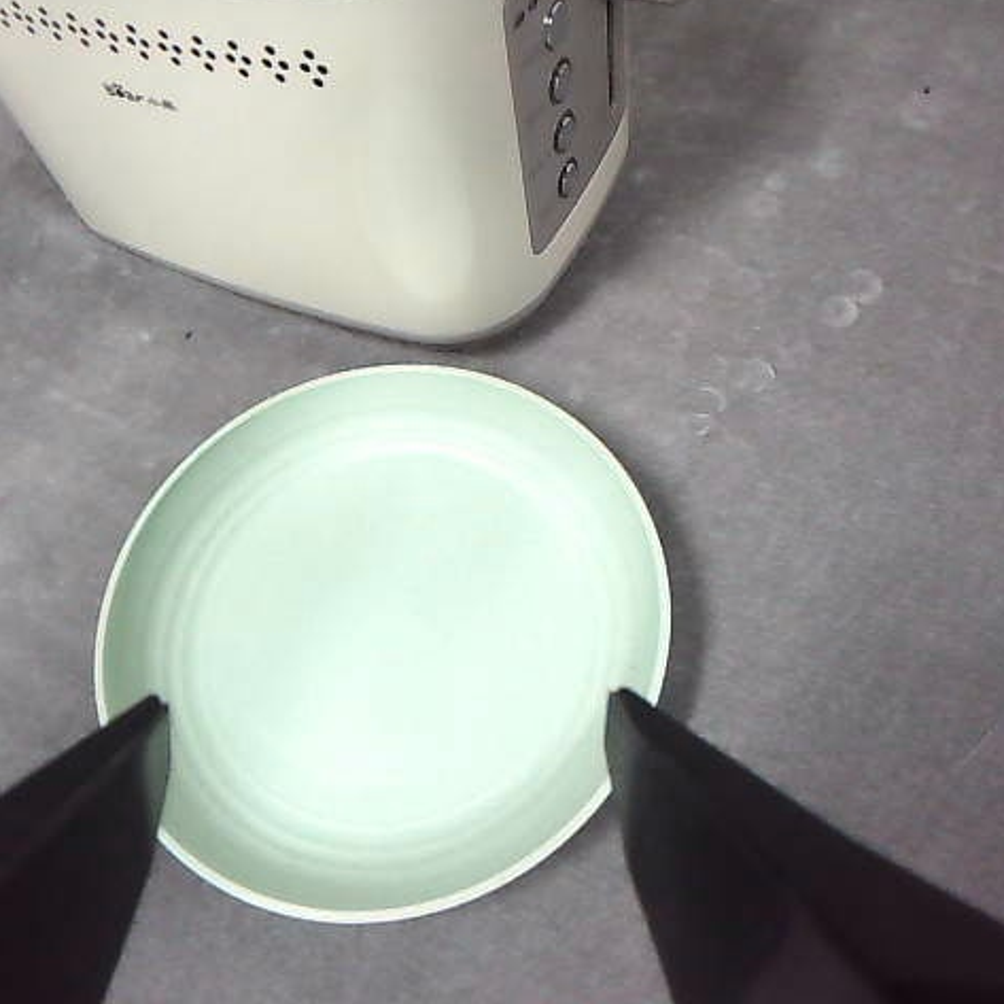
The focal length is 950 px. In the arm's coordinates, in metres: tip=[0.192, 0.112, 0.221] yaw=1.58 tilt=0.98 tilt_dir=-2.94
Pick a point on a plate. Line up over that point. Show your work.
Plate: pixel (389, 627)
Going straight down, the gripper lands at: (560, 955)
Gap right in the image ≈ -0.051 m
Gap up in the image ≈ 0.108 m
Image right, in the arm's axes = (cos(yaw), sin(yaw)) = (cos(1.58), sin(1.58)) = (-0.009, 1.000)
Image up, in the arm's axes = (-sin(yaw), cos(yaw)) = (-1.000, -0.009)
Move = gap right · image right + gap up · image up = -0.051 · (-0.009, 1.000) + 0.108 · (-1.000, -0.009) = (-0.108, -0.052) m
Target = tip + move = (0.192, 0.112) + (-0.108, -0.052) = (0.084, 0.060) m
Distance to move = √((-0.108)² + (-0.052)²) = 0.120 m
Lined up to begin with (within 0.02 m)? 0.120 ≥ 0.02, so no
